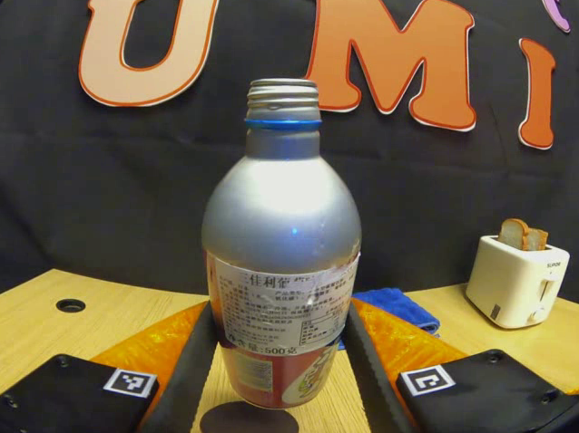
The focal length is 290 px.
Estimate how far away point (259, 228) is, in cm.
8.8
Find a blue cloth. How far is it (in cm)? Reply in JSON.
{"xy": [386, 298], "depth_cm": 46.3}
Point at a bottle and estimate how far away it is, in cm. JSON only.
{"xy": [280, 219], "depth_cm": 8.7}
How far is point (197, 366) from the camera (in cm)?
8.7
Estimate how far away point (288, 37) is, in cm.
42.7
